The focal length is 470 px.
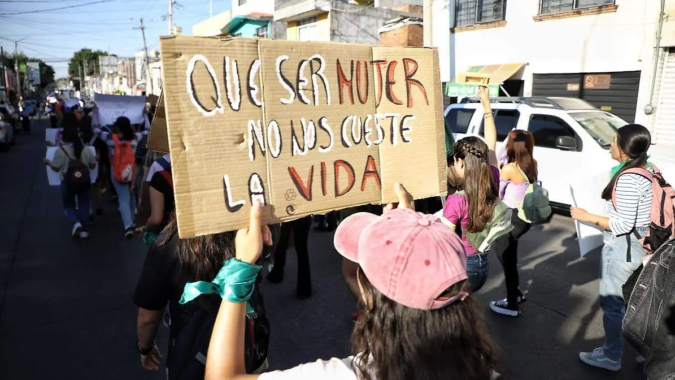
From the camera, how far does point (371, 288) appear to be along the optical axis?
1.32 m

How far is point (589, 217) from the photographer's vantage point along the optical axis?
3.42 meters

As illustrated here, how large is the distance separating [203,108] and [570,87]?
527 inches

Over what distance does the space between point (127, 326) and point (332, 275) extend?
7.48ft

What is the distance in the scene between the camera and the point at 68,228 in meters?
7.54

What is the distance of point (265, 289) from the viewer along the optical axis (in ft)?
17.2

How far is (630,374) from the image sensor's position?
3.61m

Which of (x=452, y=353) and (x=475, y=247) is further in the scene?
(x=475, y=247)

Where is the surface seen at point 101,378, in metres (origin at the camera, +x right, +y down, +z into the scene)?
(-1.80, 1.43, 3.60)

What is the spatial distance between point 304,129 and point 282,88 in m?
0.17

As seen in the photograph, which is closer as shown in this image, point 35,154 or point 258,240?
point 258,240

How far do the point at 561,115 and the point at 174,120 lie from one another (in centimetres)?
786

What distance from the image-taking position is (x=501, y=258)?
14.5ft

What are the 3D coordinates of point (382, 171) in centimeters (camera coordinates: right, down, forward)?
(18, -7, 191)

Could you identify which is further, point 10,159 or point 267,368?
point 10,159

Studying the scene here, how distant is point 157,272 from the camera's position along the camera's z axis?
81.6 inches

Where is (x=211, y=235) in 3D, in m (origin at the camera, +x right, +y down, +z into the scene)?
(-0.52, 0.19, 1.95)

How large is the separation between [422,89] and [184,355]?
145cm

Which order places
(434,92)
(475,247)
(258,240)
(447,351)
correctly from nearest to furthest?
1. (447,351)
2. (258,240)
3. (434,92)
4. (475,247)

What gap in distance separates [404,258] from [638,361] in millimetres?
3558

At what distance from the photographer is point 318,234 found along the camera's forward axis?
7.22 metres

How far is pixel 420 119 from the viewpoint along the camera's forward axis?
1966mm

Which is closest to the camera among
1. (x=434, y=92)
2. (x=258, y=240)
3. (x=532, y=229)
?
(x=258, y=240)
